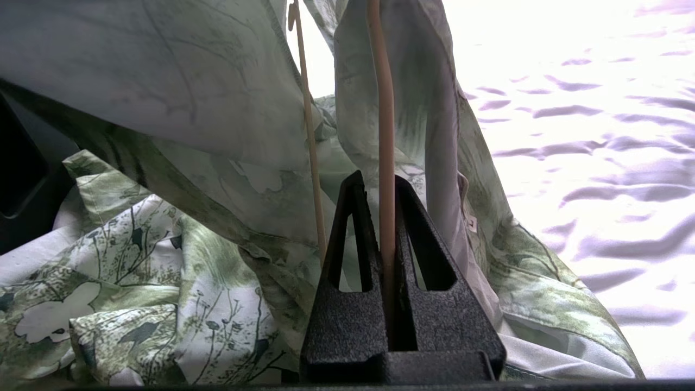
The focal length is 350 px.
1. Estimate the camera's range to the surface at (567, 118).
Approximately 40.1 cm.
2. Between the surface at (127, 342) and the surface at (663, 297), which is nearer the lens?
The surface at (127, 342).
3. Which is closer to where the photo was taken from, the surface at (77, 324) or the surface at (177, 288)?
The surface at (77, 324).
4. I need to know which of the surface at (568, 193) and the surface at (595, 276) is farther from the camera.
The surface at (568, 193).
